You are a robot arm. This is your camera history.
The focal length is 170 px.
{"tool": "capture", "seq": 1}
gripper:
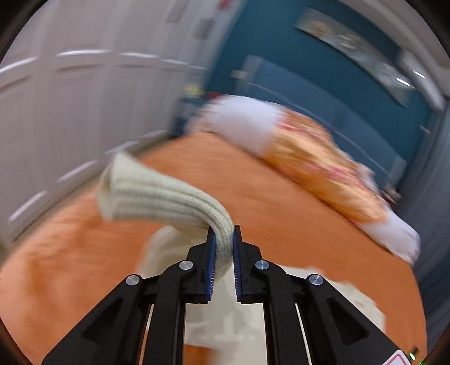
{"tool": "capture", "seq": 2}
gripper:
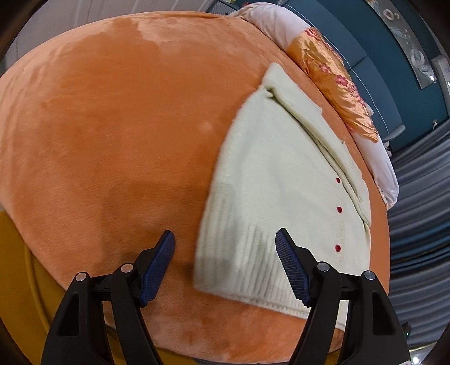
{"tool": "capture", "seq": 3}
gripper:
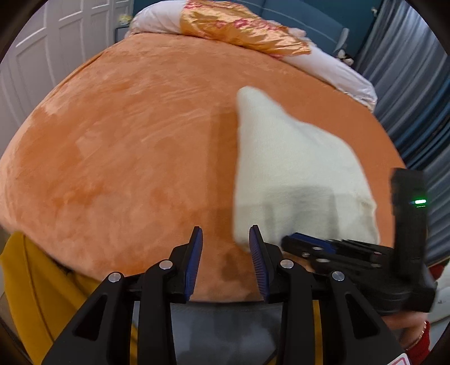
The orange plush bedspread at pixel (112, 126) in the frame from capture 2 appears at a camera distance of 116 mm.
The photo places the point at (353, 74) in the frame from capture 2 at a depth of 1085 mm.
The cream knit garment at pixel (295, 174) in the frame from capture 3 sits 195 mm from the camera.
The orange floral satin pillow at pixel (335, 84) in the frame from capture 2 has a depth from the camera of 675 mm.
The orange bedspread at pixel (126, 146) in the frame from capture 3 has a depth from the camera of 250 mm.
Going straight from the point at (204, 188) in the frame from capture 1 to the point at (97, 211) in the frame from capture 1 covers 268 mm.
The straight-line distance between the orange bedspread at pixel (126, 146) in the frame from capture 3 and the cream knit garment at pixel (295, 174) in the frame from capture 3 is 257 mm.
